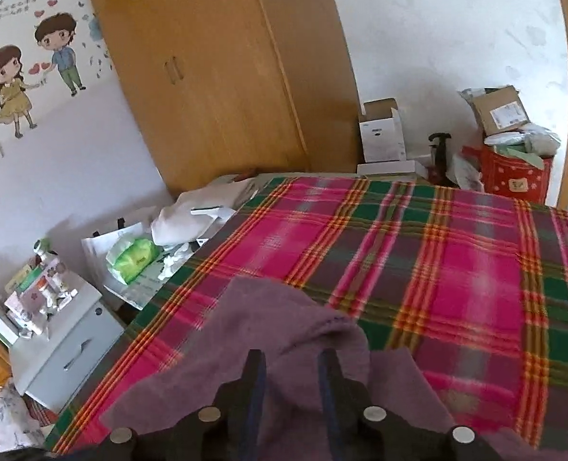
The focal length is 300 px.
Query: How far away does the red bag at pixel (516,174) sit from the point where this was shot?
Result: That's 76.9 centimeters.
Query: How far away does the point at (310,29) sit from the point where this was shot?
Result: That's 84.6 centimeters.
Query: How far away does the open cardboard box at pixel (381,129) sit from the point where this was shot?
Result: That's 113.6 centimeters.
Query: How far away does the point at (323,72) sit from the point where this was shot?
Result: That's 94.2 centimeters.
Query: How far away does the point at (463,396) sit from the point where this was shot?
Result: That's 17.2 centimeters.
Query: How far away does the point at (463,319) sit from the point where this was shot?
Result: That's 23.0 centimeters.
